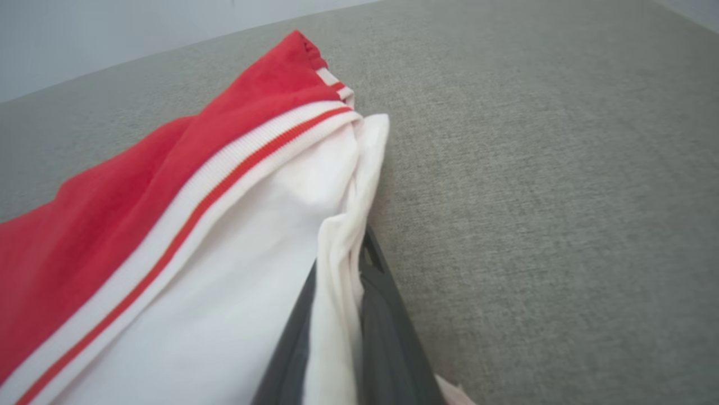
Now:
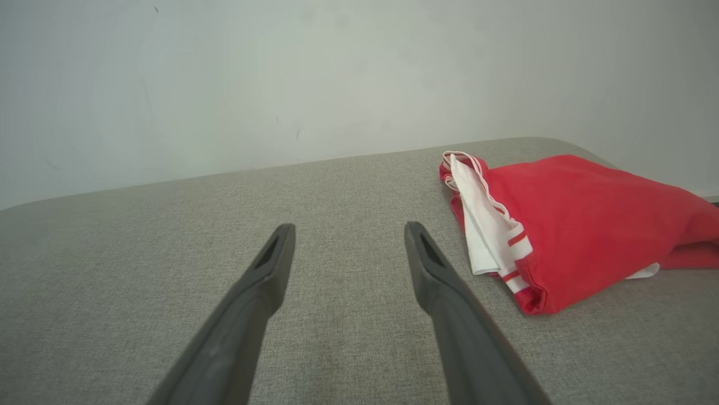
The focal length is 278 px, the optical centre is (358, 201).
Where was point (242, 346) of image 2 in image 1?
on the gripper
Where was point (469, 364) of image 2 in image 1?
on the gripper
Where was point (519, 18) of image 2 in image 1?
out of view
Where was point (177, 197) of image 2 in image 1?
[54, 91]
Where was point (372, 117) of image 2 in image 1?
out of view
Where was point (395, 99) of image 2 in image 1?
out of view
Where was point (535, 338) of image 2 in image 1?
[539, 248]
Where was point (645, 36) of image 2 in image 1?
out of view
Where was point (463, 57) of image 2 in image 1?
out of view
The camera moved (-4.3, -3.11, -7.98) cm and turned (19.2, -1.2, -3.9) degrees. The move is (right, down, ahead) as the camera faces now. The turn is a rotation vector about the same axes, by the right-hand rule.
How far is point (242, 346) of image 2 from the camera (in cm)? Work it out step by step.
In image 1: it moves with the camera, so can't triangulate
Depth by eye ≈ 6.5 cm
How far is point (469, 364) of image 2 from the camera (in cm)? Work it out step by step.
In image 1: it moves with the camera, so can't triangulate
Depth by eye ≈ 6.2 cm
